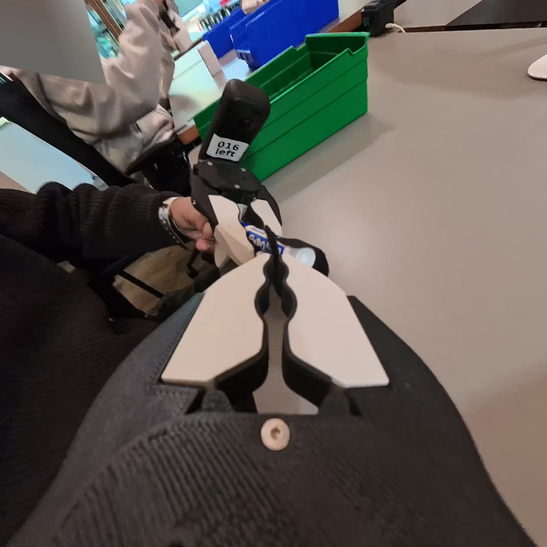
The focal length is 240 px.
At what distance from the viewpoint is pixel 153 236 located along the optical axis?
0.363m

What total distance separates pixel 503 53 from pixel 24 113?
1325 millimetres

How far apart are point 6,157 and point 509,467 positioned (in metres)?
4.848

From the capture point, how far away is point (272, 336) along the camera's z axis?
0.819ft

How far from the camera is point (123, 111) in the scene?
85.1 cm

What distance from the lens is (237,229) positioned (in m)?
0.222

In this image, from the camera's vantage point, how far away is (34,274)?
11.46 inches

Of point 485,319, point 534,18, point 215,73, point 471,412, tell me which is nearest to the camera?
point 471,412

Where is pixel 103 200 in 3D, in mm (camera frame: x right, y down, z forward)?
(-257, -110, 364)

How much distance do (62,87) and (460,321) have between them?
48.41 inches

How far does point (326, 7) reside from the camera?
654 millimetres

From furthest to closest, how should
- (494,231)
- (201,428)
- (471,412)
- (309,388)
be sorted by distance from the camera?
1. (494,231)
2. (471,412)
3. (309,388)
4. (201,428)

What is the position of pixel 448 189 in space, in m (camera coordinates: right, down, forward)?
(0.190, -0.092, 0.254)

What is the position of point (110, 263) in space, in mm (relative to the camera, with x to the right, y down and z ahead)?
(-272, -17, 402)

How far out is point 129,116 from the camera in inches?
34.33

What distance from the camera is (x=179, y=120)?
78.9 cm

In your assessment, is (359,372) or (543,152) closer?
(359,372)

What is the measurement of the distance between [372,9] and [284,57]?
0.296 meters

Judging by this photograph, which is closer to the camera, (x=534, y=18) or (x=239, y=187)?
(x=239, y=187)

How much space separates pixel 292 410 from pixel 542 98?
0.435 m

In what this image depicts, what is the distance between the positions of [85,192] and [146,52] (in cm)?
71.5

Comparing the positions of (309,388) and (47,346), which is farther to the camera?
(47,346)

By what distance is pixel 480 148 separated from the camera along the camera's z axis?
265mm
